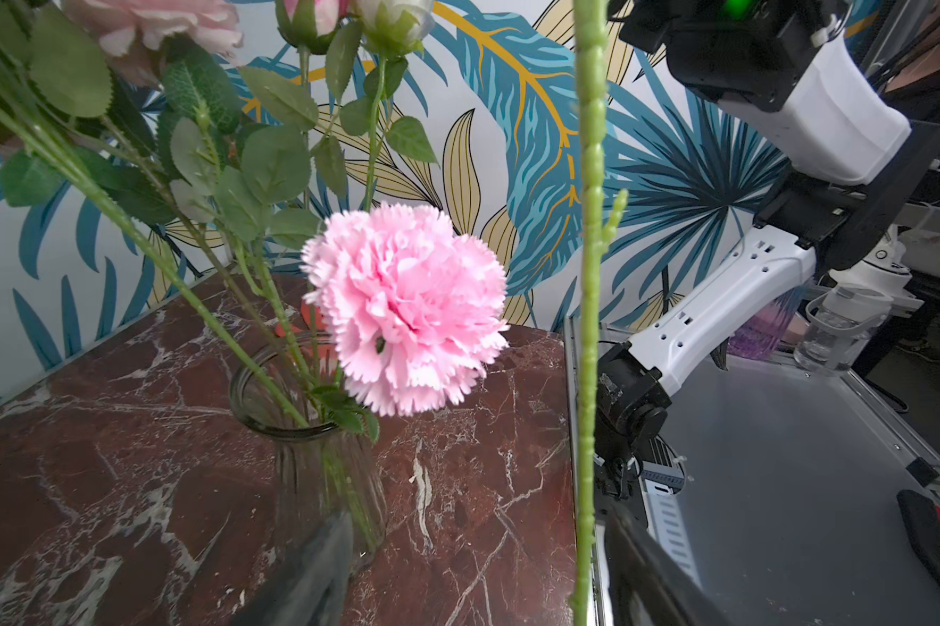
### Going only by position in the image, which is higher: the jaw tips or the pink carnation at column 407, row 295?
the pink carnation at column 407, row 295

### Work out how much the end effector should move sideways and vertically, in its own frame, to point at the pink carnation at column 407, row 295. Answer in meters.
0.022 meters left, then 0.042 meters up

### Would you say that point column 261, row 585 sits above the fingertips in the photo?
no

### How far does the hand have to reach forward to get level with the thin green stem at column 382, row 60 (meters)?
0.276 meters

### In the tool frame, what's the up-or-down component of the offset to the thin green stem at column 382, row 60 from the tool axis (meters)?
0.130 meters up

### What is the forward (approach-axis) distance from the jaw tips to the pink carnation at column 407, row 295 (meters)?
0.043 meters

